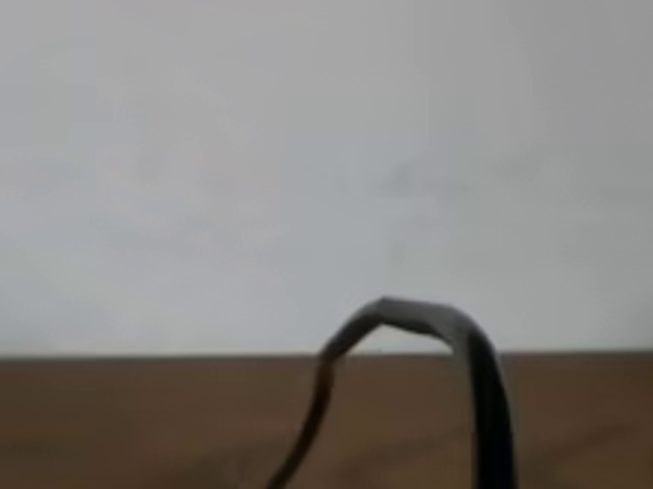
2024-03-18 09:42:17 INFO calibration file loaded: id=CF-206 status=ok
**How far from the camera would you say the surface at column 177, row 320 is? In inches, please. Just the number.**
24.9

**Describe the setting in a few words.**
A brown surface against a pale wall

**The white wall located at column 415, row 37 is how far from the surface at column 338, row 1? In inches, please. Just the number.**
1.8

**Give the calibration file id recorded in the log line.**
CF-206

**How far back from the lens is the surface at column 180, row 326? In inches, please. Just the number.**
25.0

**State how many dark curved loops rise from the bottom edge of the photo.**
One

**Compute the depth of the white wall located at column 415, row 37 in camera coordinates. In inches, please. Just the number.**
20.5

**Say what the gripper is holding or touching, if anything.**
No gripper is clearly visible, so nothing can be seen being held.

